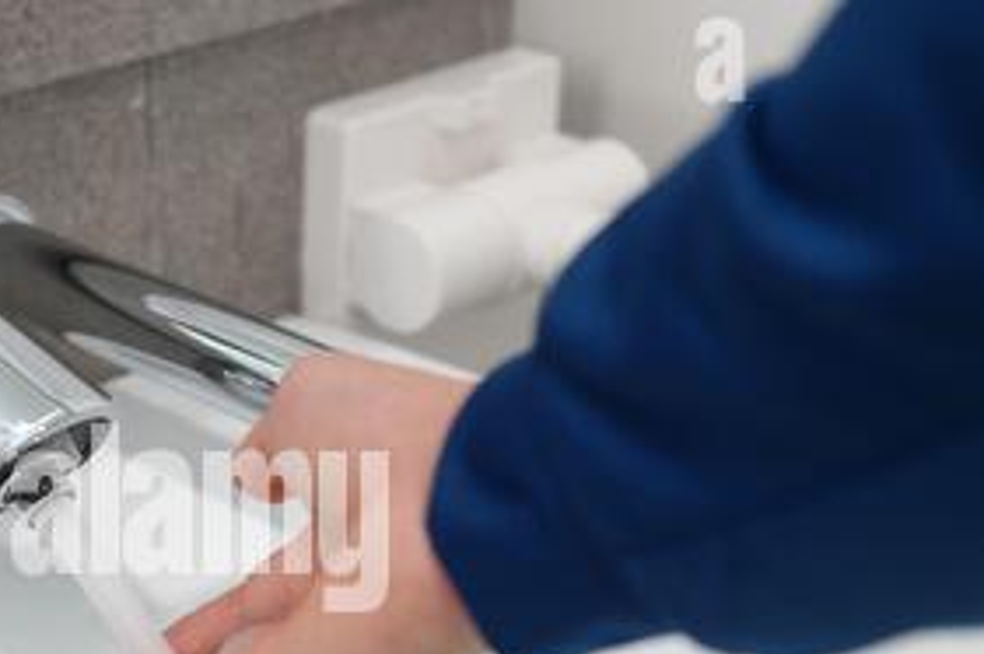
**Question:** Work out how far the white wall-mounted dispenser is from the camera's viewpoint.
(1) 1049 millimetres
(2) 530 millimetres
(3) 2077 millimetres
**Answer:** (1) 1049 millimetres

